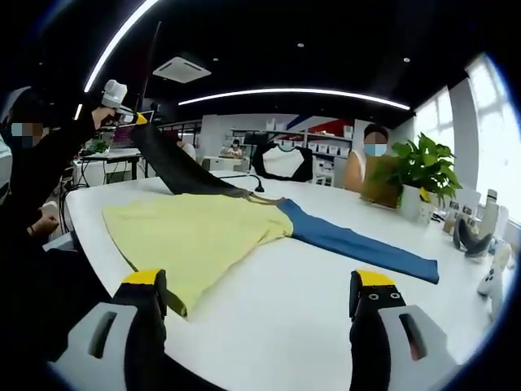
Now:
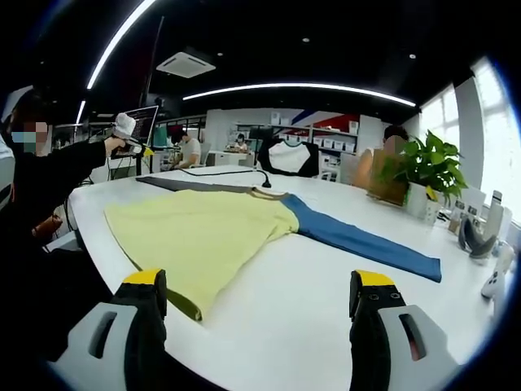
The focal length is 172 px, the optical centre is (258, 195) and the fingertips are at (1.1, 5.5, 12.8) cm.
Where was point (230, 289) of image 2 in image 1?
[219, 288]
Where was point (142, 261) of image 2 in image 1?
[137, 261]
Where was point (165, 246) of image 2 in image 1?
[160, 247]
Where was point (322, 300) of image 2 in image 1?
[316, 302]
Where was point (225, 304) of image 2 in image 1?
[213, 302]
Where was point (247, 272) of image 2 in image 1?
[238, 273]
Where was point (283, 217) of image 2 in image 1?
[277, 221]
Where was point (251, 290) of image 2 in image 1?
[241, 290]
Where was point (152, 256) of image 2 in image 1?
[148, 256]
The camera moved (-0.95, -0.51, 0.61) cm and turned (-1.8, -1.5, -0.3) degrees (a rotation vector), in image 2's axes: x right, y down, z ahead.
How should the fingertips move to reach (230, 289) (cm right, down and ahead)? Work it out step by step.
Same point in image 1: (219, 288)
Lens distortion: too large to triangulate
Depth ≈ 15.7 cm
Right of the camera ≈ -2.9 cm
Down from the camera ≈ 9.8 cm
Offset = (right, down, depth) - fingertips = (-2.9, 9.8, 15.7) - (1.1, 5.5, 12.8) = (-4.0, 4.3, 2.9) cm
If I closed now, would that point be between the fingertips? no
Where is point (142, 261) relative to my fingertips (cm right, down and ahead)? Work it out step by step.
Same point in image 1: (137, 261)
Lens distortion: too large to triangulate
Depth ≈ 16.4 cm
Right of the camera ≈ -14.3 cm
Down from the camera ≈ 8.1 cm
Offset = (right, down, depth) - fingertips = (-14.3, 8.1, 16.4) - (1.1, 5.5, 12.8) = (-15.4, 2.6, 3.6) cm
If I closed now, would that point be between the fingertips? no
